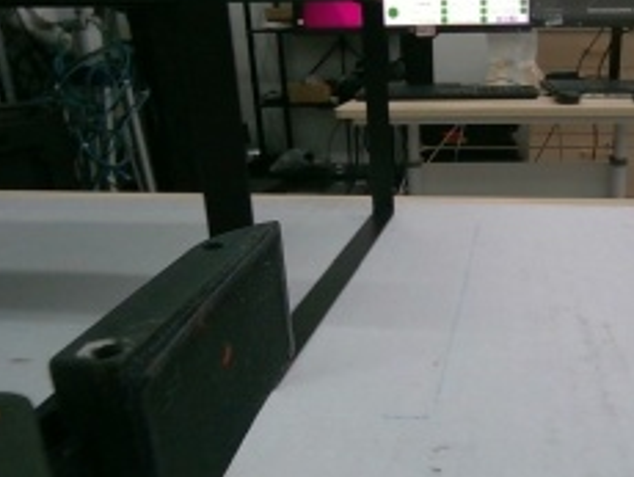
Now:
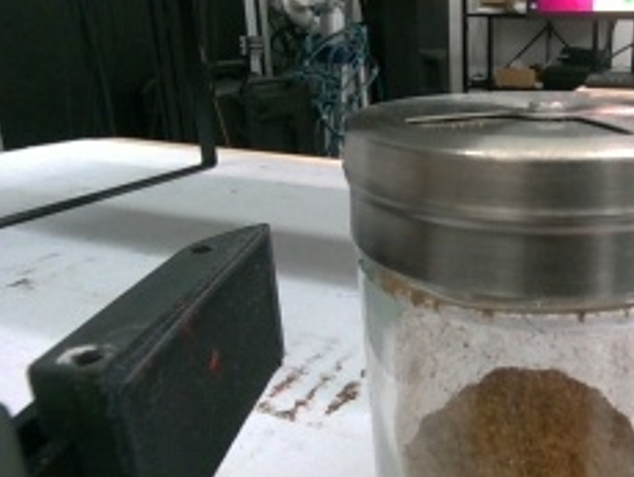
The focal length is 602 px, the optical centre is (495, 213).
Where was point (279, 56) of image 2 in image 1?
[27, 79]
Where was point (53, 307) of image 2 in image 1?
out of view
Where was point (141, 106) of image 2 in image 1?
out of view
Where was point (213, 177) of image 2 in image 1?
out of view
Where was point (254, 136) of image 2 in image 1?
out of view
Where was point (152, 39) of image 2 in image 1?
out of view
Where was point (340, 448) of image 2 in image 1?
out of view
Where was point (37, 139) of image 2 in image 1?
out of view
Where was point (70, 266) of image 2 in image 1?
out of view
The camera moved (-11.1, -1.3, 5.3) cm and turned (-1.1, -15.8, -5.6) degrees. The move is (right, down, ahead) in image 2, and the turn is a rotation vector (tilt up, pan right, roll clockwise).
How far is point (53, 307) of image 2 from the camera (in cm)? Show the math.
Match in image 1: out of view, so can't triangulate
Estimated depth ~ 24.0 cm
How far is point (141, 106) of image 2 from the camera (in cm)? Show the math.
Match in image 1: out of view, so can't triangulate
Estimated depth ~ 191.2 cm
